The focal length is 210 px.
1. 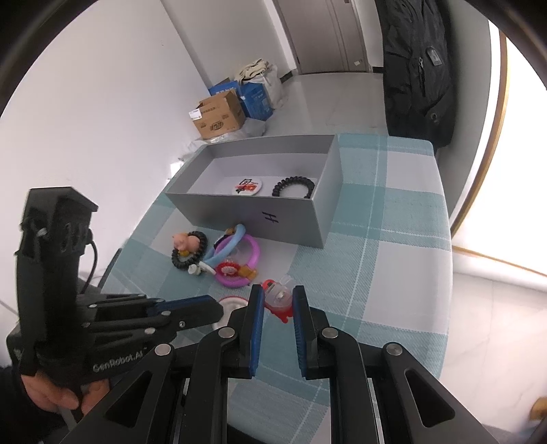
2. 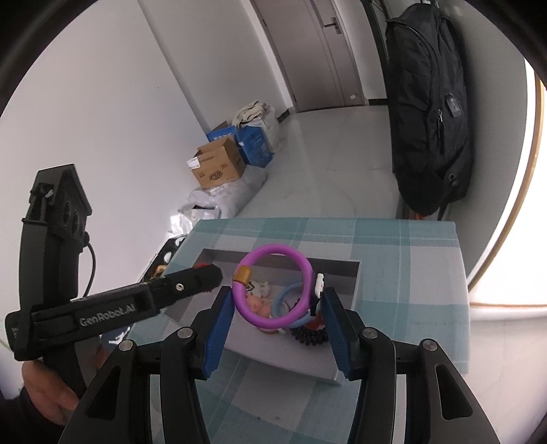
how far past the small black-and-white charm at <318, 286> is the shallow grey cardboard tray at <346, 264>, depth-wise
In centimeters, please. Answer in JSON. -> {"result_cm": 6.1}
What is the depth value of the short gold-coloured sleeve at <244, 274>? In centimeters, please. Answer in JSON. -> {"result_cm": 11.6}
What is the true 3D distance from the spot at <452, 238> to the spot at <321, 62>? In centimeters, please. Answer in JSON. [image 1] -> {"result_cm": 237.6}
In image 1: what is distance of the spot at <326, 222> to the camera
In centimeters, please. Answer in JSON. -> {"result_cm": 18.2}
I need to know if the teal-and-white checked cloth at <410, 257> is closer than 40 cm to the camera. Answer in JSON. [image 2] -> {"result": true}
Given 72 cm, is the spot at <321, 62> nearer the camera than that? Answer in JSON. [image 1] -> {"result": false}
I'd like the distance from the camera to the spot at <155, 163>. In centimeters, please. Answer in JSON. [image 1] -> {"result_cm": 96.0}
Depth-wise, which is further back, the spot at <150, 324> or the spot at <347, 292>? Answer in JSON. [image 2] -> {"result": "spot at <150, 324>"}
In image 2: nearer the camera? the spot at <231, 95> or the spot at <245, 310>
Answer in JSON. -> {"result": "spot at <245, 310>"}
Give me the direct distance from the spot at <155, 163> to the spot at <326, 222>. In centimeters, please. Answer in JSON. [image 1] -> {"result_cm": 112.5}
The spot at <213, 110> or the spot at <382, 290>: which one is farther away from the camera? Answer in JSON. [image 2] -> {"result": "spot at <213, 110>"}
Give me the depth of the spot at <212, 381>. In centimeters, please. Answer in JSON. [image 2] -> {"result_cm": 18.0}
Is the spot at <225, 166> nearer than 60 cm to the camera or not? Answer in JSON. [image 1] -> {"result": true}
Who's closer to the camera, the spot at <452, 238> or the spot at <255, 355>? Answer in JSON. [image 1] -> {"result": "spot at <255, 355>"}
